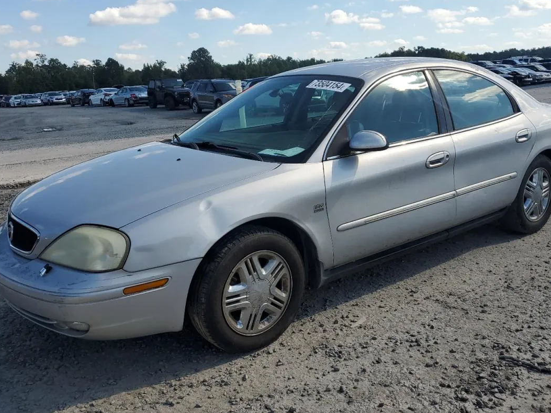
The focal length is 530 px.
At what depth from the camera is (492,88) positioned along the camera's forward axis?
4.49 meters

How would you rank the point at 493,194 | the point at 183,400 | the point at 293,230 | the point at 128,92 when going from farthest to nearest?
the point at 128,92, the point at 493,194, the point at 293,230, the point at 183,400

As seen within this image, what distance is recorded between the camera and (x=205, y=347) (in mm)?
3126

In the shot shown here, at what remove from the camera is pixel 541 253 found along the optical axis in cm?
435

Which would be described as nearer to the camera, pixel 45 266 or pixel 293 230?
pixel 45 266

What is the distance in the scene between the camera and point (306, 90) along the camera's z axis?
12.8 ft

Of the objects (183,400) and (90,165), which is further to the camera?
(90,165)

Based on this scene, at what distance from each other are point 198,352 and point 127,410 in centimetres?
59

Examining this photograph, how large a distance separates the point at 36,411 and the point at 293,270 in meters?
1.51

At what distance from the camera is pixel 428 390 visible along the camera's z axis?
8.58 ft

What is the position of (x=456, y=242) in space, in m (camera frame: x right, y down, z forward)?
(1.63, 0.32, 4.76)

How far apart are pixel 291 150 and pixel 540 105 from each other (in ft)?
9.70

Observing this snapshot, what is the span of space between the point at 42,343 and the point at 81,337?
703mm

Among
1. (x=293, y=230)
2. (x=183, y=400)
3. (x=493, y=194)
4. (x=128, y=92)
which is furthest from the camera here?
(x=128, y=92)

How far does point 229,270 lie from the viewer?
2825 mm

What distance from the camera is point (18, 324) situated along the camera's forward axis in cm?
344

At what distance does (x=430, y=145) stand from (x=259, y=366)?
199 centimetres

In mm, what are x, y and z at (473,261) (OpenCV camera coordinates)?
(1614, 450, 4286)

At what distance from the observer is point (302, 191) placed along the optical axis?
313 centimetres

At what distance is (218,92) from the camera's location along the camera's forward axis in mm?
23144

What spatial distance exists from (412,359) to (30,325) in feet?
7.83

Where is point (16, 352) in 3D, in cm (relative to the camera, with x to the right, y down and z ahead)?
(-152, 85, 312)
